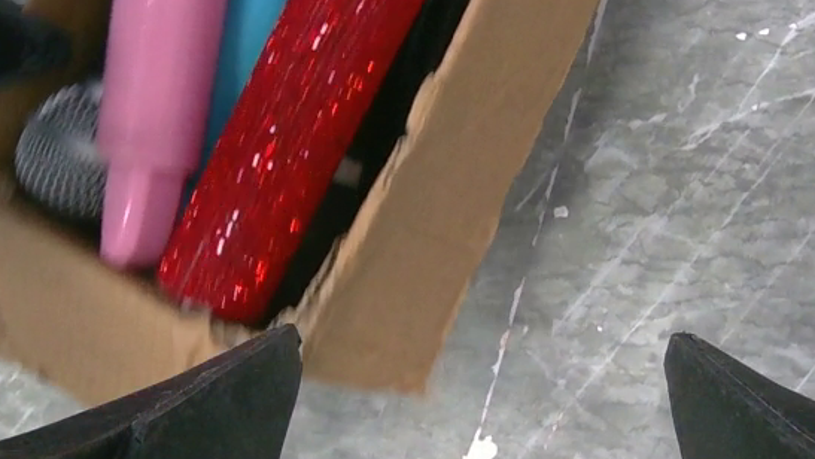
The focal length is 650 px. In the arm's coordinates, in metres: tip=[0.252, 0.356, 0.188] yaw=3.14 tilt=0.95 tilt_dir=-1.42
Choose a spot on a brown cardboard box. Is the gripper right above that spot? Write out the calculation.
Brown cardboard box: pixel (39, 304)
Spot straight below the gripper: (567, 324)
Error right in the picture ≈ -0.168 m
Error up in the picture ≈ 0.009 m
Picture right, in the arm's axes = (cos(yaw), sin(yaw)) = (cos(3.14), sin(3.14)) = (-1.000, 0.002)
Picture up, in the arm's axes = (-sin(yaw), cos(yaw)) = (-0.002, -1.000)
Move = error right × picture right + error up × picture up = -0.168 × (-1.000, 0.002) + 0.009 × (-0.002, -1.000) = (0.168, -0.009) m
Goal = tip + move = (0.252, 0.356) + (0.168, -0.009) = (0.420, 0.347) m
Distance to move = √(0.168² + (-0.009)²) = 0.168 m
Lined up (within 0.02 m)? 0.168 ≥ 0.02, so no
